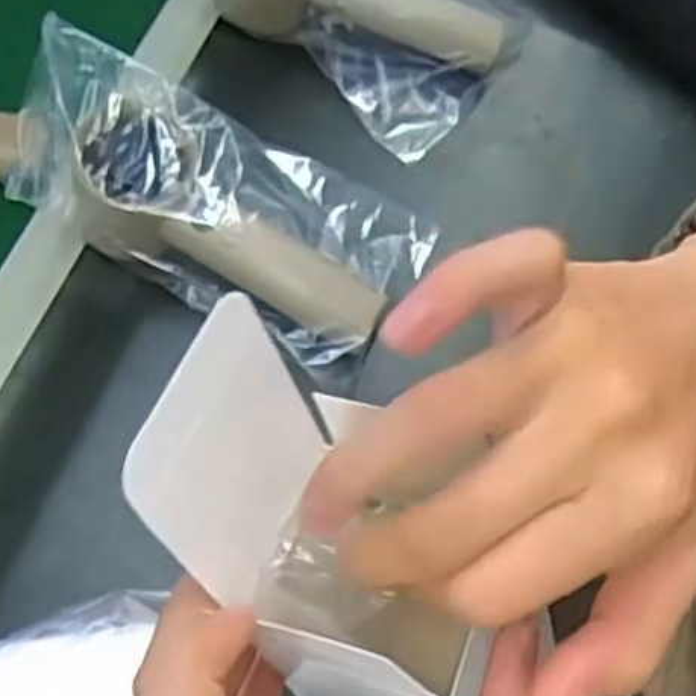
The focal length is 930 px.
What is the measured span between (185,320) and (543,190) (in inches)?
7.84

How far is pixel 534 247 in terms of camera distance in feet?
0.626

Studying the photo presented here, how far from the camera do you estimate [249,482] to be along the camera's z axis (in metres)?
0.231

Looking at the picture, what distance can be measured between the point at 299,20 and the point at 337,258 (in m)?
0.151

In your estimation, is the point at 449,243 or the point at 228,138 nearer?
the point at 228,138

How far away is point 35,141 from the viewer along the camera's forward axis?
428 millimetres

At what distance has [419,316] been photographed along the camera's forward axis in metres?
0.187

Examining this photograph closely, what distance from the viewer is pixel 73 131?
0.396 meters

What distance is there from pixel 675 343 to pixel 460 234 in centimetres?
26.7

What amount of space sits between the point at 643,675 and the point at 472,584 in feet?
0.152

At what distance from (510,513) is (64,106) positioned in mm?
290

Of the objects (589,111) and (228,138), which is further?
(589,111)

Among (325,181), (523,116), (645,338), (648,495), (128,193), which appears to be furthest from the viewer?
(523,116)

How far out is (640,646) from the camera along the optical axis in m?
0.211

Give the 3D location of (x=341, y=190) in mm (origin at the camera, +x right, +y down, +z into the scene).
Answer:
(-3, -78, 463)

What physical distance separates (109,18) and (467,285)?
49.2cm

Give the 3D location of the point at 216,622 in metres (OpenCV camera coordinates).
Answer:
(-0.028, 0.059, 0.197)

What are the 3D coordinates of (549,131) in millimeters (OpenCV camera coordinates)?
(108, -116, 508)

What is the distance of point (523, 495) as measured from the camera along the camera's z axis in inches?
7.77

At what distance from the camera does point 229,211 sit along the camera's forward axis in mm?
416

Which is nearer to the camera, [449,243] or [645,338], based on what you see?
[645,338]

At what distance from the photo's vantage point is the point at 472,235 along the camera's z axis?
0.481m

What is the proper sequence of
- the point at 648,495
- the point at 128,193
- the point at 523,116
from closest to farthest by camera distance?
the point at 648,495
the point at 128,193
the point at 523,116
